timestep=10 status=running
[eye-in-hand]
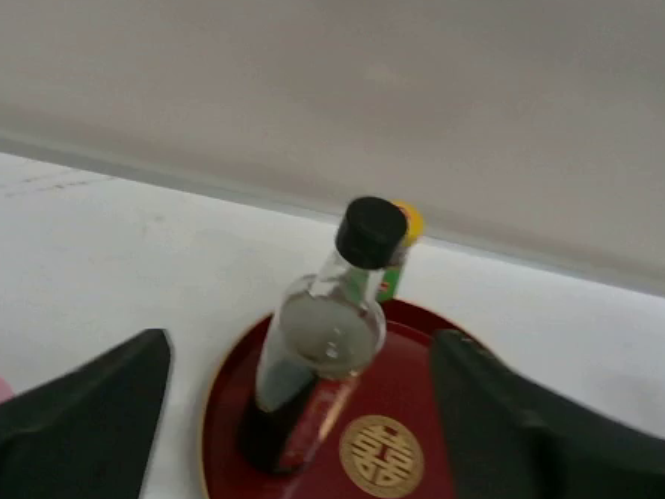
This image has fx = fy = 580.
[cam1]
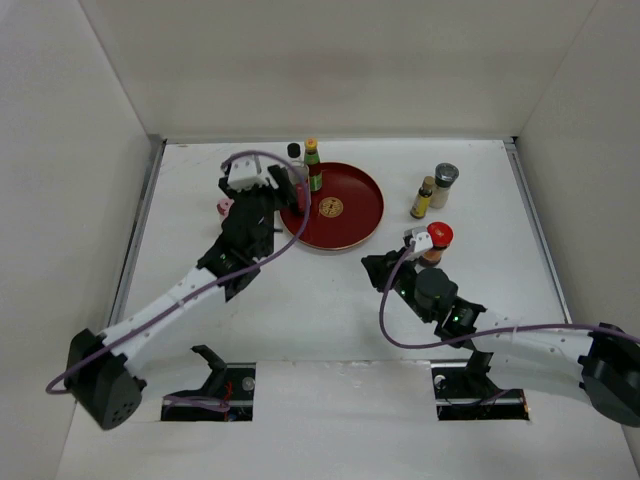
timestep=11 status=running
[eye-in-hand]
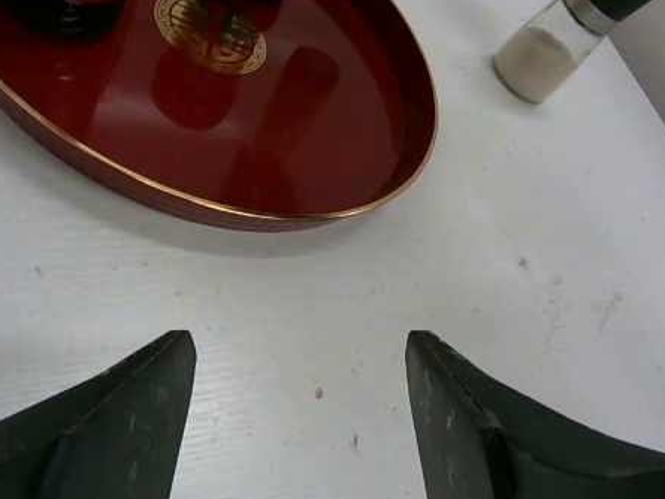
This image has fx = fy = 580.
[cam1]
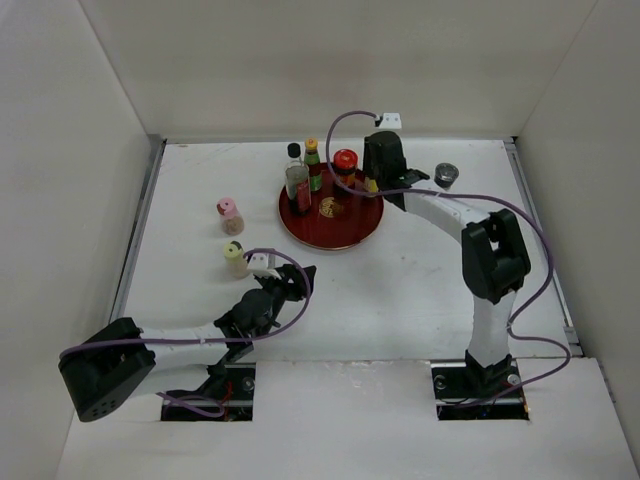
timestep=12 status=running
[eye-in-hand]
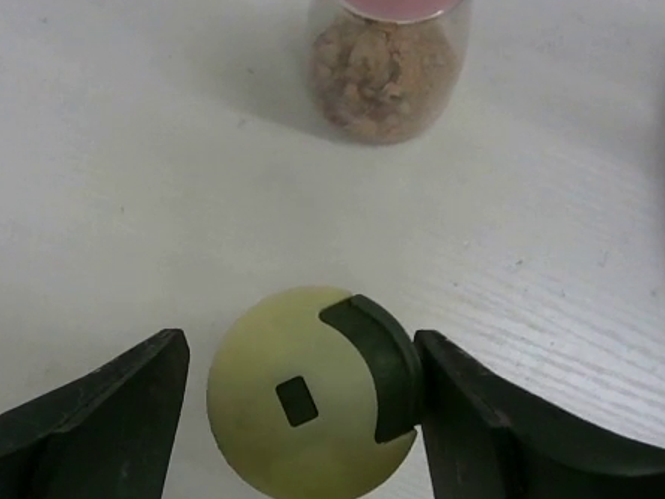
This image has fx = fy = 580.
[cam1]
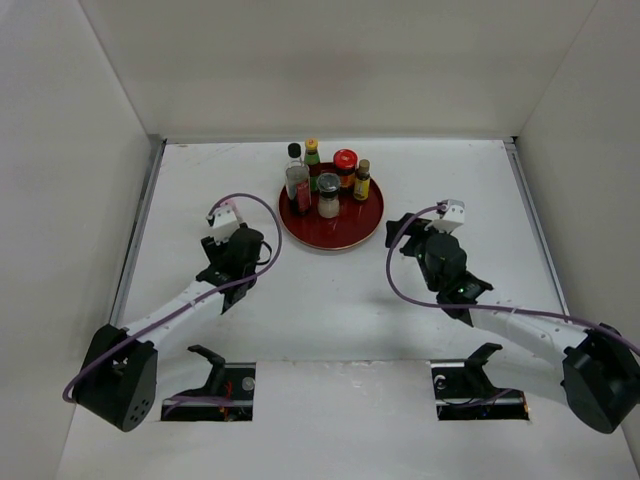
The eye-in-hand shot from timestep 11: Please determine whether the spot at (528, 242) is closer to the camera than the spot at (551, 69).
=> Yes.
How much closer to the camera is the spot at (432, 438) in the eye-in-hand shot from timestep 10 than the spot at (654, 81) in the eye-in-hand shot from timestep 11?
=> 10.4 inches.
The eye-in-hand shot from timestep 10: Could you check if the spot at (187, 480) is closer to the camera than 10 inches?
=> No.
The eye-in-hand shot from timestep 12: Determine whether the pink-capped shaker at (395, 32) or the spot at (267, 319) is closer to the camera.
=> The spot at (267, 319).
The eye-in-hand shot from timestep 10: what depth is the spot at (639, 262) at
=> About 28.0 inches.
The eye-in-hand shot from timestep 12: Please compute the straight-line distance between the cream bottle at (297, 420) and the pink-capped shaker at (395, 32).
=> About 4.9 inches.
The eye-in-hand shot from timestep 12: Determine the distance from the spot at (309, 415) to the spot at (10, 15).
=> About 9.7 inches.
